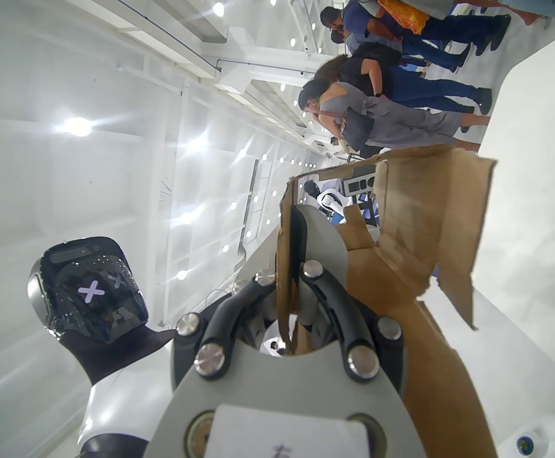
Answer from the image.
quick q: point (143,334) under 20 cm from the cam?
no
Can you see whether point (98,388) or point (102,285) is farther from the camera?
point (102,285)
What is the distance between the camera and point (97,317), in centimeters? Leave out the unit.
32.8
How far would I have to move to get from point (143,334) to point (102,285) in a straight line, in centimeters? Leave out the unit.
12.0
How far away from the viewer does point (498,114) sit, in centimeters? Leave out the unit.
57.5
